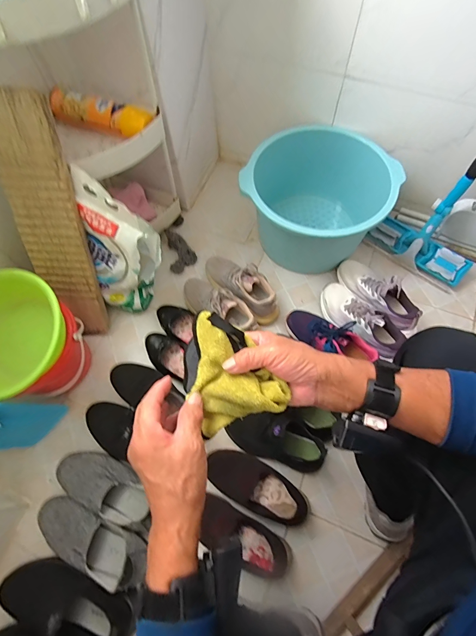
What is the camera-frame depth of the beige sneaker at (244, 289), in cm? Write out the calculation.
Opposite edges: (209, 258), (277, 318)
Actual size across the view ~ 24.4 cm
Size in pixels = sqrt((277 - 209)**2 + (318 - 258)**2) = 91 px
Focal length ~ 330 px
Depth = focal length * actual size / size in pixels = 330 * 24.4 / 91 = 88.5 cm
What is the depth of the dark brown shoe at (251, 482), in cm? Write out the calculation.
Opposite edges: (207, 458), (308, 516)
Actual size across the view ~ 24.8 cm
Size in pixels = sqrt((308 - 207)**2 + (516 - 458)**2) = 116 px
Depth = focal length * actual size / size in pixels = 330 * 24.8 / 116 = 70.6 cm
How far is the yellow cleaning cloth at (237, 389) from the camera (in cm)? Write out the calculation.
Opposite edges: (204, 310), (247, 416)
Actual size across the view ~ 13.4 cm
Size in pixels = sqrt((247 - 204)**2 + (416 - 310)**2) = 114 px
Depth = focal length * actual size / size in pixels = 330 * 13.4 / 114 = 38.8 cm
